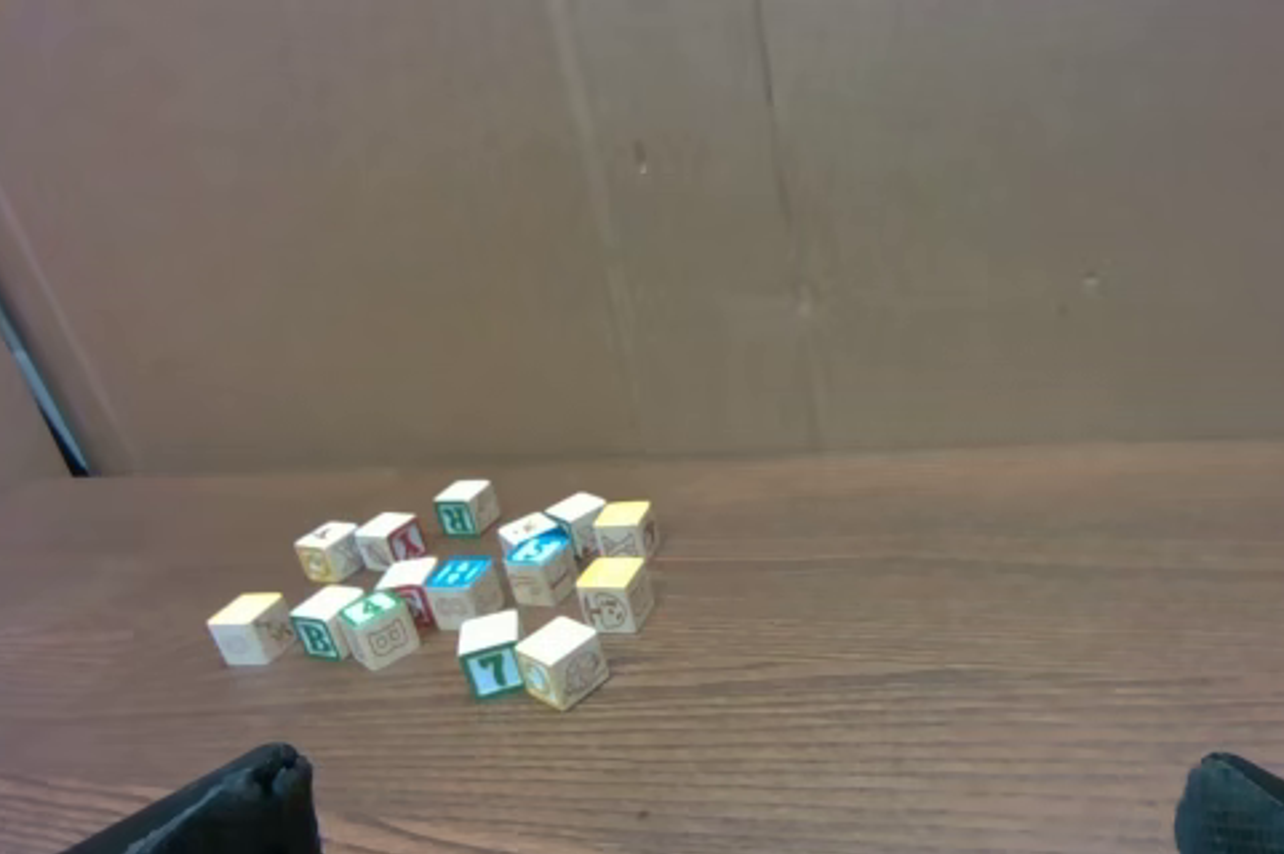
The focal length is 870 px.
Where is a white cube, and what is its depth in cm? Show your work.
Position in the image: (249, 625)
Endpoints: (237, 598), (271, 661)
Size in pixels = sqrt((271 - 237)^2 + (661 - 598)^2) = 72 px
Real size ≈ 4.4 cm
Distance from the camera = focal length * real size / size in pixels = 870 * 4.4 / 72 = 53.2 cm
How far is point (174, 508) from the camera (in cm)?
77.6
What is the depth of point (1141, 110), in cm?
50.3
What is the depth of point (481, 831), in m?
0.35
